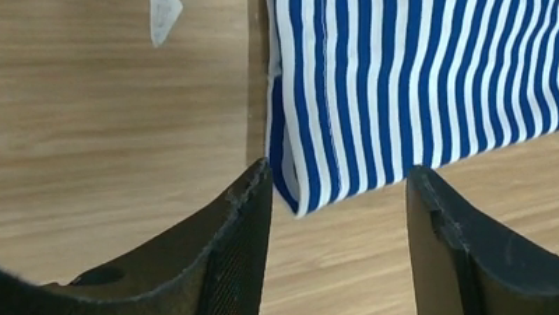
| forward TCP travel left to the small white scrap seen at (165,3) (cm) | 3.7 |
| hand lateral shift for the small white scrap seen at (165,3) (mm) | left 49 |
